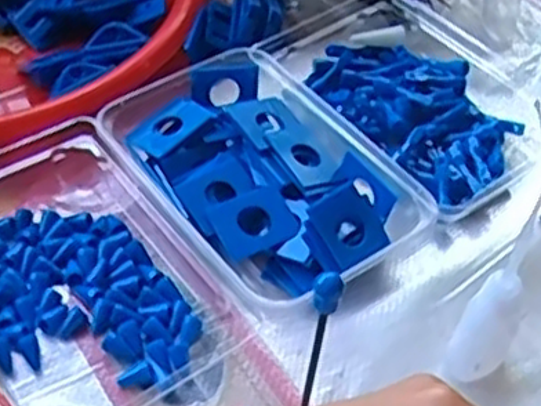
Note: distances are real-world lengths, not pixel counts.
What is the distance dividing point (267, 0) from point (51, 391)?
0.289 meters

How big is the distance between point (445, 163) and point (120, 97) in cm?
18.7

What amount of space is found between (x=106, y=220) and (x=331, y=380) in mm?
147

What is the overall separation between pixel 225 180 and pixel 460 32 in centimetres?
19.2

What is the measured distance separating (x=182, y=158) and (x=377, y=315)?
132 mm

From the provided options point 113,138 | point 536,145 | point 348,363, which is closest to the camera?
point 348,363

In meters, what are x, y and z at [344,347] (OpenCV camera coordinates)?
(0.036, 0.069, 0.416)

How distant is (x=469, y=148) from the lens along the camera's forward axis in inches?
19.49

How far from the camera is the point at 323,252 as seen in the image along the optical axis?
16.82 inches

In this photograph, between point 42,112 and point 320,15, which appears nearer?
point 42,112

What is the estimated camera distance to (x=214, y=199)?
0.448 m

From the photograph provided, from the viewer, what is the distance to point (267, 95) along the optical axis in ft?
1.667

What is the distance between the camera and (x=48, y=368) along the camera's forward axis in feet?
1.334

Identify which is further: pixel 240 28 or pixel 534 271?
pixel 240 28

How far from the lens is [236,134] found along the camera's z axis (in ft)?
1.557

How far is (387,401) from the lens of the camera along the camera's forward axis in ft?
0.842

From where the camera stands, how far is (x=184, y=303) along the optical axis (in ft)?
1.391

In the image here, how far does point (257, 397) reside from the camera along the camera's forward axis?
39.6 centimetres

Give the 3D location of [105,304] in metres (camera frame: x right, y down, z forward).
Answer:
(-0.081, 0.050, 0.422)

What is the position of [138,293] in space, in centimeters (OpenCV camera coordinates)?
(-6.5, 4.5, 42.7)

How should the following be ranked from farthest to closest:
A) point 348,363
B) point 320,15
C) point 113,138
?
1. point 320,15
2. point 113,138
3. point 348,363

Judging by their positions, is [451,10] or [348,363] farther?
[451,10]

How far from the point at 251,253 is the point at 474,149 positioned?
5.89 inches
